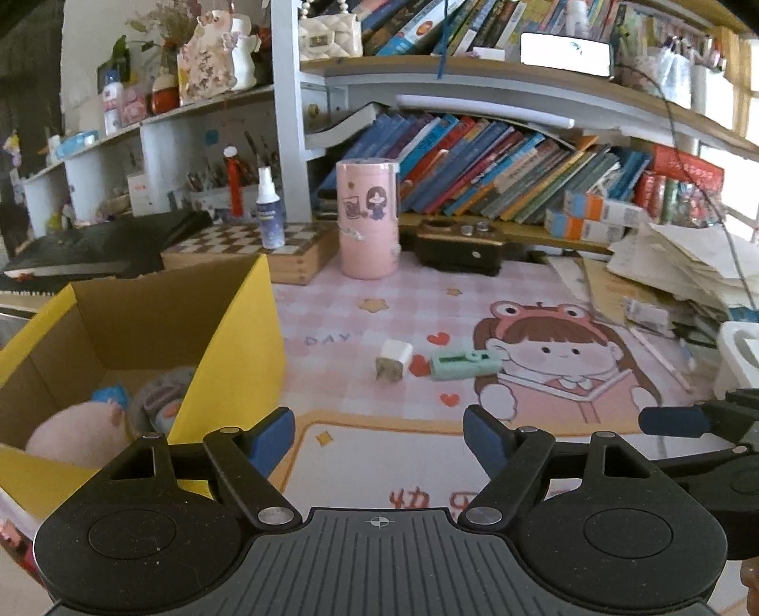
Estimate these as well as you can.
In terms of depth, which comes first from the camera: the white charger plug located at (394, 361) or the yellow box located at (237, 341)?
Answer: The yellow box.
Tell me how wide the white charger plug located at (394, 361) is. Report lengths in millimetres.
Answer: 29 mm.
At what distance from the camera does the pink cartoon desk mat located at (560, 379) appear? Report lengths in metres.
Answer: 0.314 m.
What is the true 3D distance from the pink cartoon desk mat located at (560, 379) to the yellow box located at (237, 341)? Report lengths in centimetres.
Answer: 28.8 cm.
